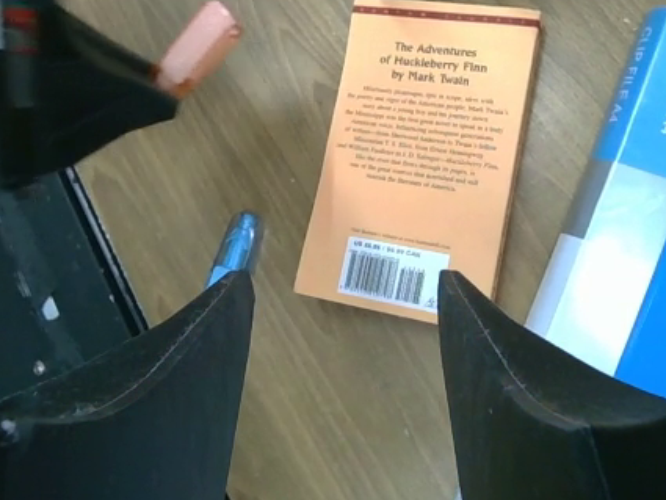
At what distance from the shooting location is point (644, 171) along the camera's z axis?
0.963 feet

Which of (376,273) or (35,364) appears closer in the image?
(376,273)

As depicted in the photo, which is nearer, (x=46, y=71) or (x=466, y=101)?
(x=46, y=71)

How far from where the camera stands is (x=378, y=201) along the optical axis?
0.341 meters

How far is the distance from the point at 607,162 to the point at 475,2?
0.406 feet

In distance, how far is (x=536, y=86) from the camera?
1.091 feet

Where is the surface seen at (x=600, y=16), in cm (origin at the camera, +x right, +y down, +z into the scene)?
(14.7, -12.8, 32.0)

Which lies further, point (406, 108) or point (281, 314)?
point (281, 314)

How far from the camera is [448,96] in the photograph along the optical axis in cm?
33.0

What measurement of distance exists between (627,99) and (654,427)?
303 millimetres

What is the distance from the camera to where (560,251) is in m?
0.315

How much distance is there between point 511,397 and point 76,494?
4.9 centimetres

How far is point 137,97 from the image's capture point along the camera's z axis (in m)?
0.309

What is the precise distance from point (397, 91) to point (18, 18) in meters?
0.192

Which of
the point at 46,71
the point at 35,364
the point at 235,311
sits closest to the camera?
the point at 235,311

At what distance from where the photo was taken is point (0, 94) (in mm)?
236

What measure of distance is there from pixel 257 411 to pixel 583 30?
29.5 centimetres

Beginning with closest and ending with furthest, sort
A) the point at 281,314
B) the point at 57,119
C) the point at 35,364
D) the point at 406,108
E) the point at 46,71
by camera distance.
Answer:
the point at 46,71, the point at 57,119, the point at 406,108, the point at 281,314, the point at 35,364

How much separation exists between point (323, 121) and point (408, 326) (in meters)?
0.136

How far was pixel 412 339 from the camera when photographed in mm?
355

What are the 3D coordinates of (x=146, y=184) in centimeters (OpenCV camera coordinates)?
(-12.9, -4.6, 43.2)

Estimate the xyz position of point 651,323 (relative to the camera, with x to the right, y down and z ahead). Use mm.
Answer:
(155, 36, 293)

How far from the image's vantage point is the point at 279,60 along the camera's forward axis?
0.395 meters
